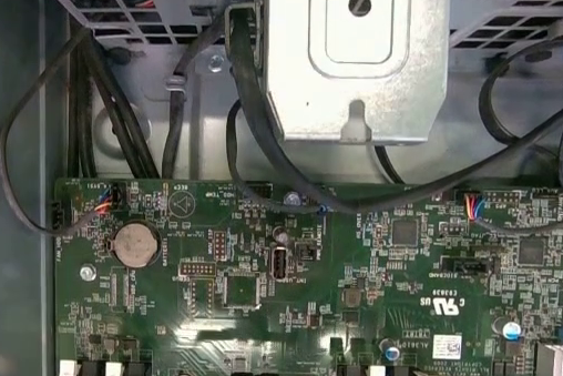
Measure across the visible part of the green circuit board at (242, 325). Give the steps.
Physical size: about 23.6 cm
Endpoints: (54, 317), (559, 339)
Size in pixels = sqrt((559 - 54)^2 + (339 - 317)^2) = 505 px
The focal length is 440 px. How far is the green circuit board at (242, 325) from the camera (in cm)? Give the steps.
Depth = focal length * physical size / size in pixels = 440 * 23.6 / 505 = 20.6 cm
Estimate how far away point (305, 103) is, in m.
0.12
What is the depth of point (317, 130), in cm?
11.9
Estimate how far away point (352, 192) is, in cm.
20.1
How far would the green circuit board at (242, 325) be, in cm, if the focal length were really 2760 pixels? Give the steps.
Depth = focal length * physical size / size in pixels = 2760 * 23.6 / 505 = 129.0 cm
